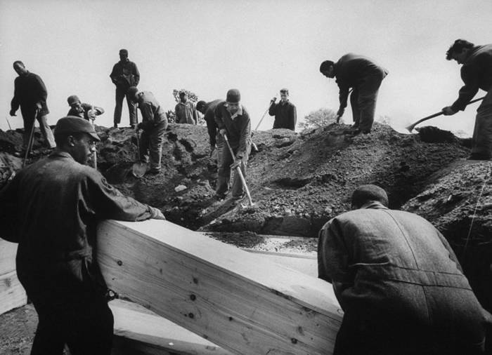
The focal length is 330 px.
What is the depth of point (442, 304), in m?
1.332
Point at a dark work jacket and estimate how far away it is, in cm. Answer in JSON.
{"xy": [388, 261], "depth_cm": 137.9}
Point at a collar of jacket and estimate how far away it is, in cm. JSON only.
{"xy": [374, 205], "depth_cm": 167.2}
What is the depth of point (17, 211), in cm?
158.3
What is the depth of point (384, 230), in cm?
145.8
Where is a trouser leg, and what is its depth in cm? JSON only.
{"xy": [368, 100], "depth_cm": 460.1}
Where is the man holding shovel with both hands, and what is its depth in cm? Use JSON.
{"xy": [236, 139], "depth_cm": 447.0}
